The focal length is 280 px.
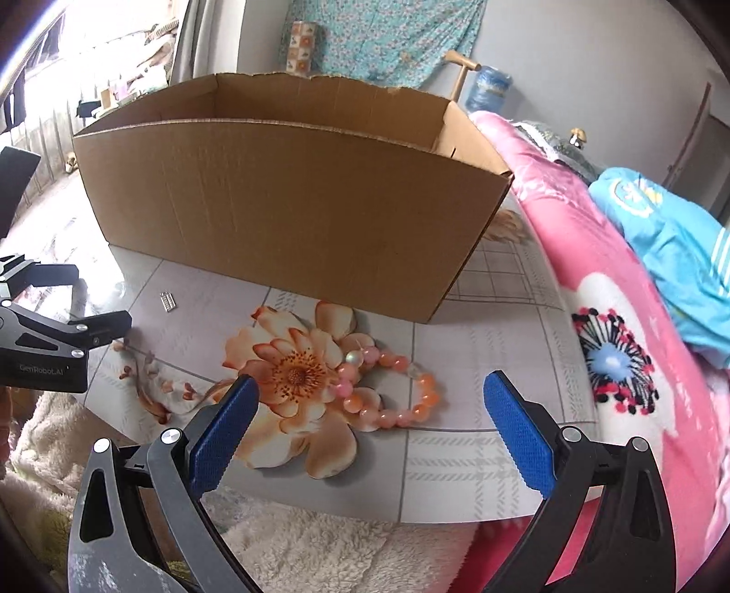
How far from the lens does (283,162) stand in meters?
0.102

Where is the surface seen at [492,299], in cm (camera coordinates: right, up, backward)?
(8.7, -0.1, -19.0)

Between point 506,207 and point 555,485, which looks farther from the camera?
point 506,207

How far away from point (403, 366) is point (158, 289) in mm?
169

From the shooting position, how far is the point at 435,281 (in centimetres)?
14.5

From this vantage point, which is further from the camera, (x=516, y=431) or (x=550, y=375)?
(x=550, y=375)

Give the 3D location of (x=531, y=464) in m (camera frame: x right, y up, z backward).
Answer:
(0.047, -0.049, -0.062)

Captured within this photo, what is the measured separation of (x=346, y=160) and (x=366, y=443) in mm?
126

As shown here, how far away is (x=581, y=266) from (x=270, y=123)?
32.8 centimetres

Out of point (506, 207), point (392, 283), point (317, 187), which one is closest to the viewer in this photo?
point (317, 187)

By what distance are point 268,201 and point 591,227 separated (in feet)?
1.364

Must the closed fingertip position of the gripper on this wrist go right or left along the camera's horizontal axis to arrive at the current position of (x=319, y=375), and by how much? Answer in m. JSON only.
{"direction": "left", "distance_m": 0.029}

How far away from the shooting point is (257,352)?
14.3 cm

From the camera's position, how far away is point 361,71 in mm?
1463

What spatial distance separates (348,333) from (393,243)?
0.062m

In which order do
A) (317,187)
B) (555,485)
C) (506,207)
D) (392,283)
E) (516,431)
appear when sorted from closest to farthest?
1. (555,485)
2. (516,431)
3. (317,187)
4. (392,283)
5. (506,207)

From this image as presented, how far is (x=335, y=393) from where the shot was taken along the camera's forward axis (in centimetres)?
13.8

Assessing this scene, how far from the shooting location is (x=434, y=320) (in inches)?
7.01

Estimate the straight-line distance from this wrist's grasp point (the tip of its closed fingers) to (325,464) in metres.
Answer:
0.050

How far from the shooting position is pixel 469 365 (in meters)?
0.157

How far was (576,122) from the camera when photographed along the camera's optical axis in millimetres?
1358

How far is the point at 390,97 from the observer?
239mm

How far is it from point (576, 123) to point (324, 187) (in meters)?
2.376

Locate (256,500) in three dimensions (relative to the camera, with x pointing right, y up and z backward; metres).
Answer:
(-0.053, -0.093, -0.095)

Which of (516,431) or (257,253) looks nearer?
(516,431)

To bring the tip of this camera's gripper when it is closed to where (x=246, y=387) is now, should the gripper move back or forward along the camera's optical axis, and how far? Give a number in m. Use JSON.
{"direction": "back", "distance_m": 0.037}

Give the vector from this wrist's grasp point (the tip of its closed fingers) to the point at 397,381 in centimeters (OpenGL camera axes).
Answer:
(1.3, -0.9, -2.0)
